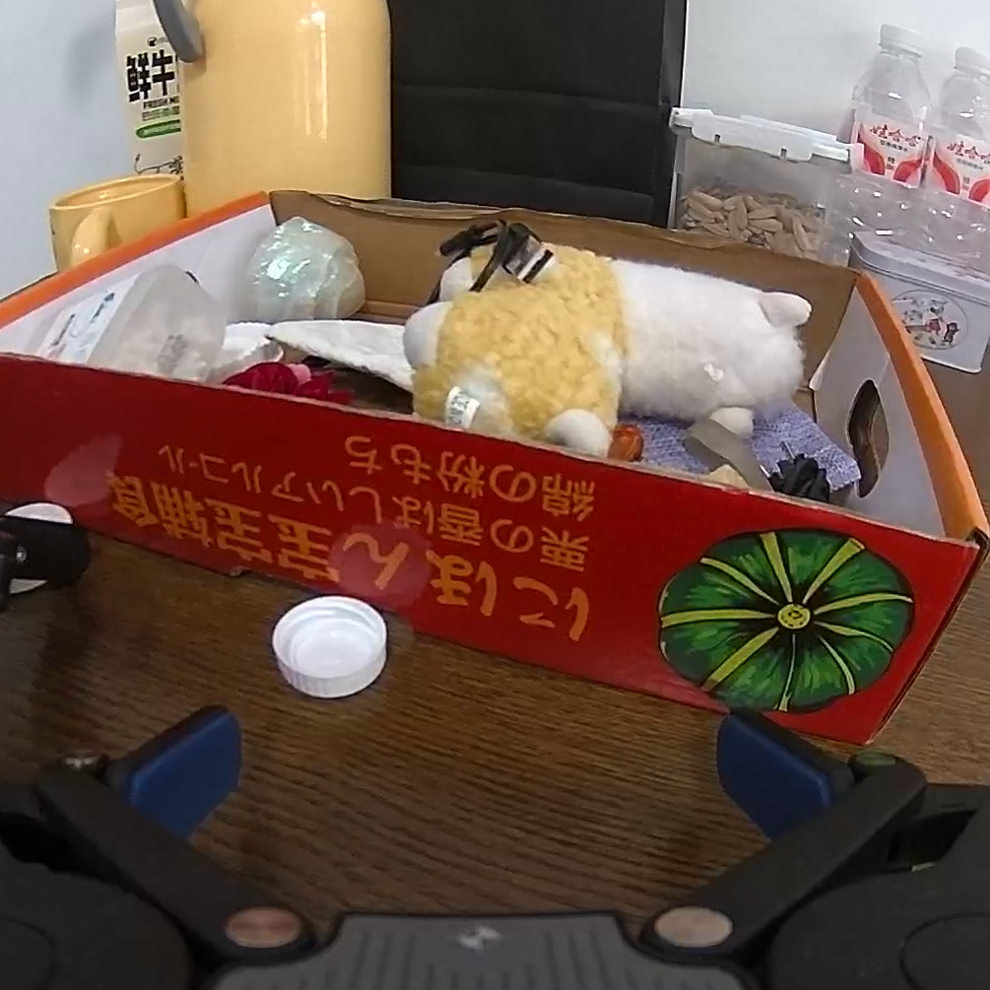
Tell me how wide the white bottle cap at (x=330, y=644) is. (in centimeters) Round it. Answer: About 3 cm across.
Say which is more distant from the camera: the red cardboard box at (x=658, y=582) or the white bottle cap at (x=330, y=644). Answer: The white bottle cap, by depth.
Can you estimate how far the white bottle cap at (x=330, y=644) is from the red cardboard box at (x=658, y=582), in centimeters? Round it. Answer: 9 cm or so.
